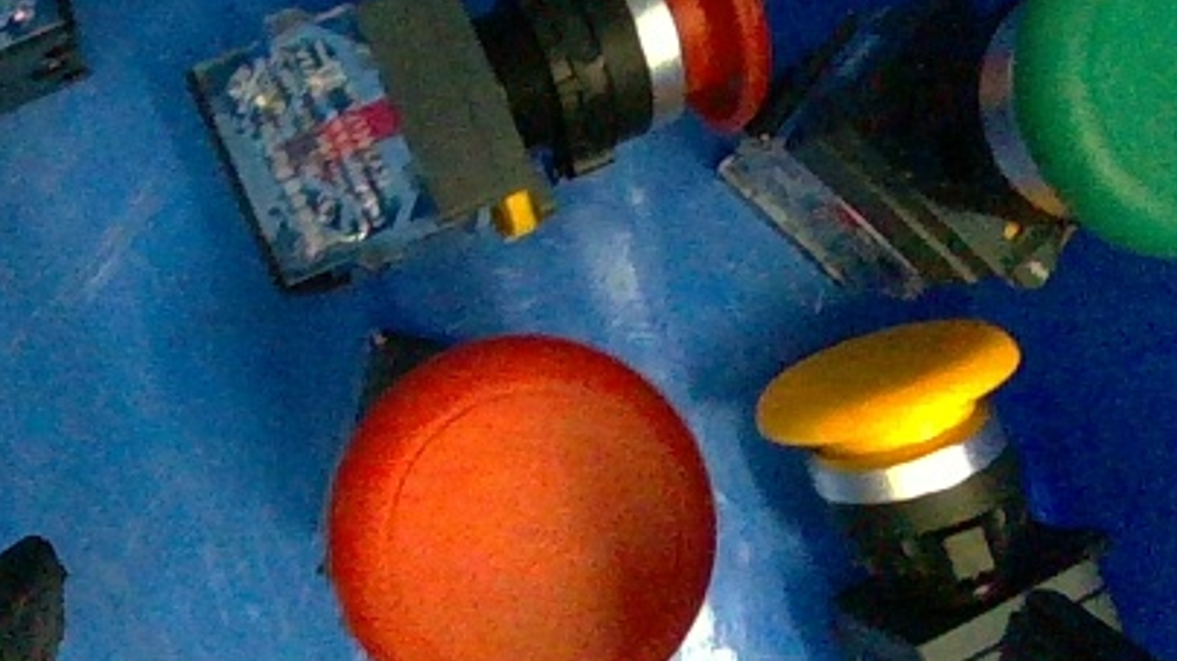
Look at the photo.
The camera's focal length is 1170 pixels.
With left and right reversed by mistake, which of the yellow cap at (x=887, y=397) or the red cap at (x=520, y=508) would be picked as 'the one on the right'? the red cap
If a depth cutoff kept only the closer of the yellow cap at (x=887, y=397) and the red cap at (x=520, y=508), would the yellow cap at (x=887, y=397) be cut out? yes
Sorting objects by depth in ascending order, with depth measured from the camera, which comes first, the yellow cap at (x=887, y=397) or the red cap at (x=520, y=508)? the red cap
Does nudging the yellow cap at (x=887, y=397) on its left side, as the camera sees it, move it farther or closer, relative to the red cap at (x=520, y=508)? farther
